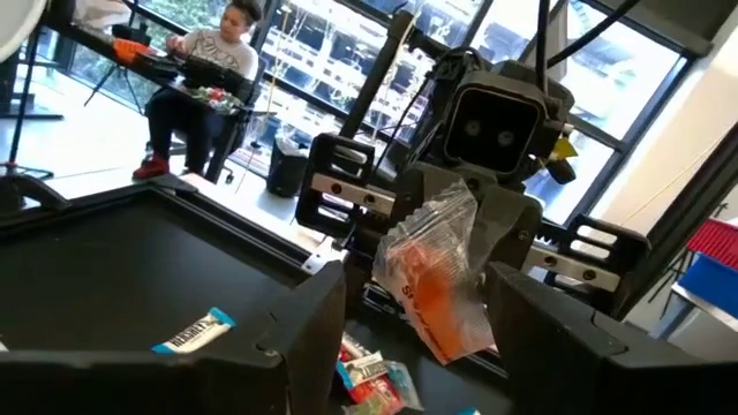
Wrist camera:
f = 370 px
From the camera's viewpoint, the closer of the spot at pixel 443,386 and the spot at pixel 264,219 is the spot at pixel 443,386.
Of the spot at pixel 459,384 and the spot at pixel 363,23, nearest the camera position is the spot at pixel 459,384.
Checking the spot at pixel 213,324 against the spot at pixel 186,91, the farther from the camera turns out to be the spot at pixel 186,91.
The spot at pixel 89,291 appears at a camera distance of 15.3 inches.
The spot at pixel 213,324 lies at a distance from the spot at pixel 363,23 of about 120.2 inches.
